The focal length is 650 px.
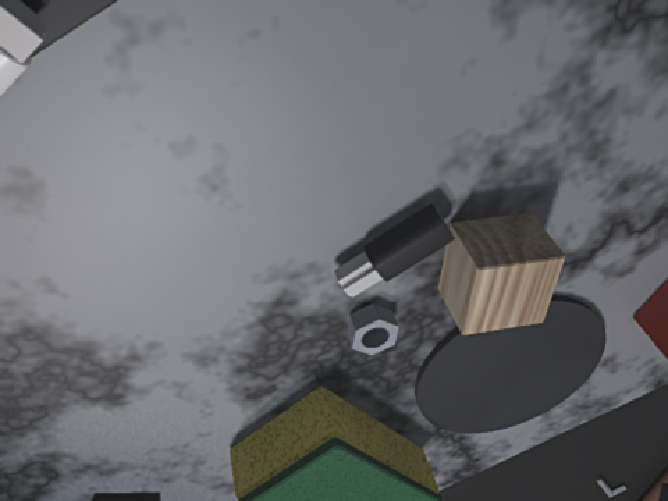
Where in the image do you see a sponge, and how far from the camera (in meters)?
(330, 457), 0.284 meters

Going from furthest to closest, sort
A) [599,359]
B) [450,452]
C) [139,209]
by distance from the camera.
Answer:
1. [450,452]
2. [599,359]
3. [139,209]

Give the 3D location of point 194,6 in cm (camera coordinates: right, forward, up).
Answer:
(-4.0, 18.4, 7.0)

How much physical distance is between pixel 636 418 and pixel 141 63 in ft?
1.17

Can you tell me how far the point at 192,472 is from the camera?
0.33 metres

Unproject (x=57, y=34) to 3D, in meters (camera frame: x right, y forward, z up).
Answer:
(-0.078, 0.180, 0.061)

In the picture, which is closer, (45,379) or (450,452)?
(45,379)

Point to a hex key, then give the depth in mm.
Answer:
(607,489), 447 mm

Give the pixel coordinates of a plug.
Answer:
(395, 251)

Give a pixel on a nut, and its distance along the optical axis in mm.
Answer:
(373, 337), 287 mm

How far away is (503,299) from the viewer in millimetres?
252

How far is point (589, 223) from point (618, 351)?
10.3cm

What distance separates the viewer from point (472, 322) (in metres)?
0.26

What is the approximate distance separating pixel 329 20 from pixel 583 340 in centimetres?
21.4

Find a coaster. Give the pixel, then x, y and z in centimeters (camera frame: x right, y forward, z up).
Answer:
(510,370), at (8.9, 32.9, -6.1)

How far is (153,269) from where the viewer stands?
24.0cm

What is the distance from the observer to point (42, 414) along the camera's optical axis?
276 mm

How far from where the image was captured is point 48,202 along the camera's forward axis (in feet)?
0.70

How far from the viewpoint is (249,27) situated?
0.627ft

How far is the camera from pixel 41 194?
8.25 inches

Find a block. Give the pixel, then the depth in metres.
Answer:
[498, 273], 0.242 metres
